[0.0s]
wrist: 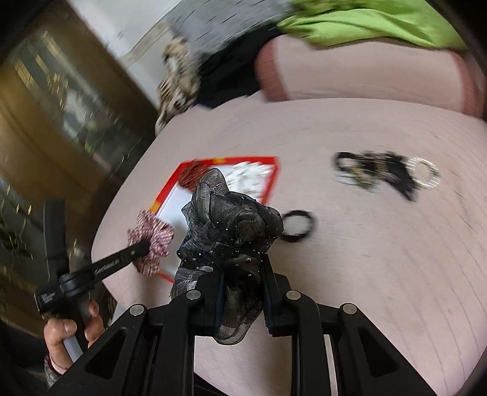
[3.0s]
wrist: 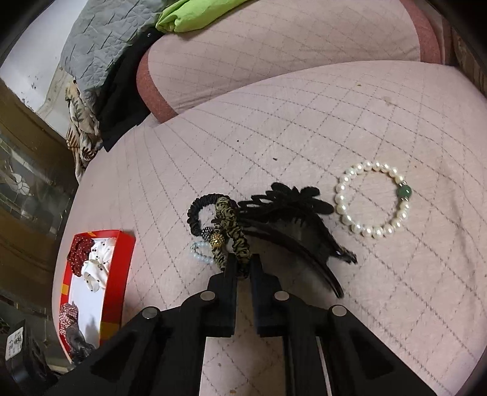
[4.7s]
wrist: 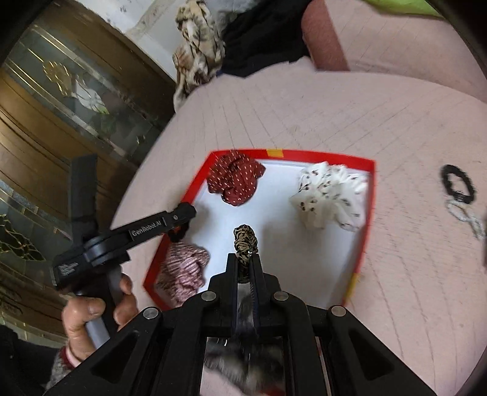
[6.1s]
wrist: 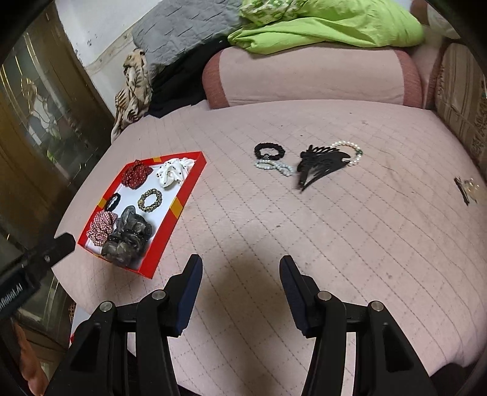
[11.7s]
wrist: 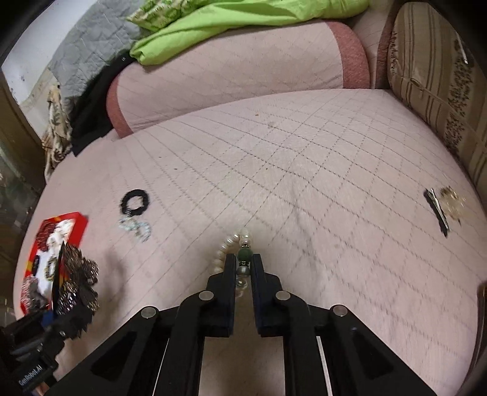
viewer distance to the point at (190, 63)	346mm.
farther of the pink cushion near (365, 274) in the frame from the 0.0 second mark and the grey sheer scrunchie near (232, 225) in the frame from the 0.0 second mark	The pink cushion.
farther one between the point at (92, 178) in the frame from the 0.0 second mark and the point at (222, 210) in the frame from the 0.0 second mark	The point at (92, 178) in the frame from the 0.0 second mark.
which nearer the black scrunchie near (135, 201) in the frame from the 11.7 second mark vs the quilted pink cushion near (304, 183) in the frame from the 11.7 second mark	The quilted pink cushion.
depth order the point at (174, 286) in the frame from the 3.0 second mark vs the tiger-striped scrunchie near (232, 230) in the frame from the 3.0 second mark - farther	The point at (174, 286) in the frame from the 3.0 second mark.
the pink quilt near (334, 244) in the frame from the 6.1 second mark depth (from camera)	213mm.
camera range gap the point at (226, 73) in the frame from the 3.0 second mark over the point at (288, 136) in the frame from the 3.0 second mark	123mm.
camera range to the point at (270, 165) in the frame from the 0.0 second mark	328mm.
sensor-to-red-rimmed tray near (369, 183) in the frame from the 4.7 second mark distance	164mm.
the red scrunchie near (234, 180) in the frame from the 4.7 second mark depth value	247mm.
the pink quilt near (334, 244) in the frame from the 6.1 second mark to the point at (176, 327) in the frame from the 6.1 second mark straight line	209mm.
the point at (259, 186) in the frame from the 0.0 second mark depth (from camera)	297mm.
